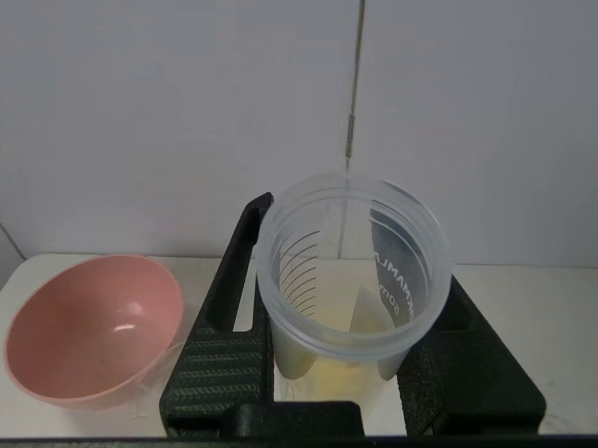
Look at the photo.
### At what distance from the camera does the spot at pixel [387, 57] appear? Measure in mm.
The camera is separated from the spot at pixel [387, 57] by 318 millimetres.

### In this image, which is closer: the spot at pixel [227, 221] or the spot at pixel [407, 121]?
Comparing the spot at pixel [227, 221] and the spot at pixel [407, 121], the smaller distance from the camera belongs to the spot at pixel [407, 121].

### For this photo, is the spot at pixel [466, 57] or the spot at pixel [228, 164] closer to the camera?
Weighing the spot at pixel [466, 57] against the spot at pixel [228, 164] for camera distance, the nearer is the spot at pixel [466, 57].

